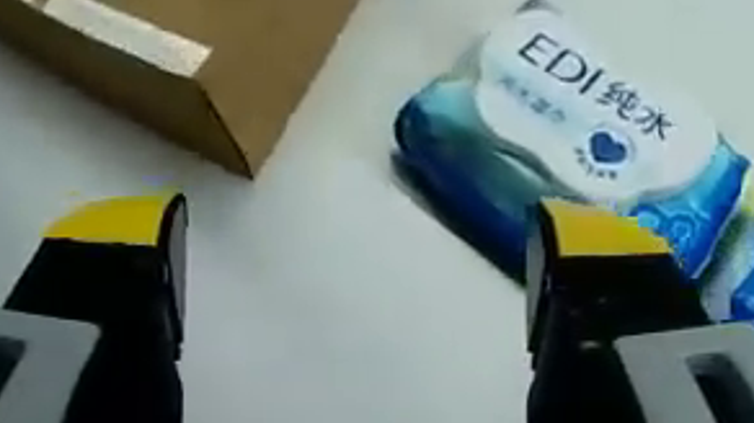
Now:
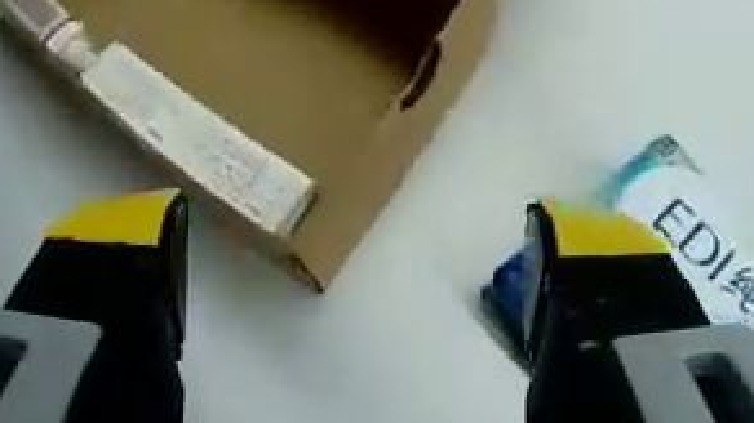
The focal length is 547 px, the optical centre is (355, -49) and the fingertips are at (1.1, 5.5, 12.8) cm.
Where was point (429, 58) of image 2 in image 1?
out of view
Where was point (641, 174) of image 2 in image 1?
[505, 19]
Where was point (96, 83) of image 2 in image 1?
[49, 14]
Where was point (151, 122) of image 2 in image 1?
[88, 28]
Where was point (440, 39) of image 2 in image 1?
out of view
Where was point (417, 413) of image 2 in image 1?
[349, 280]
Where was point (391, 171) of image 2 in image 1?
[295, 51]
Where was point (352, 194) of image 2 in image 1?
[253, 56]
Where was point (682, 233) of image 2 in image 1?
[548, 59]
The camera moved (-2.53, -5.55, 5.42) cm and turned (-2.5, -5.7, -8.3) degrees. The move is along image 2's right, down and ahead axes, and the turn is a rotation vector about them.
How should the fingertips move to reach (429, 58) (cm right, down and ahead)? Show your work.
Match in image 1: out of view, so can't triangulate
Depth by eye ≈ 19.8 cm
Right of the camera = (x - centre x) × depth / focal length = (429 - 355) × 19.8 / 547 = 2.7 cm
Down from the camera = (y - centre y) × depth / focal length = (58 - (-49)) × 19.8 / 547 = 3.9 cm
Offset = (right, down, depth) - fingertips = (2.7, 3.9, 19.8) - (1.1, 5.5, 12.8) = (1.6, -1.6, 7.0) cm
Between the fingers? no
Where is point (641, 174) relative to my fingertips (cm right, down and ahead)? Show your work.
Match in image 1: (505, 19)
Lens distortion: too large to triangulate
Depth by eye ≈ 18.4 cm
Right of the camera ≈ 11.4 cm
Down from the camera ≈ 8.9 cm
Offset = (right, down, depth) - fingertips = (11.4, 8.9, 18.4) - (1.1, 5.5, 12.8) = (10.3, 3.4, 5.6) cm
Between the fingers? no
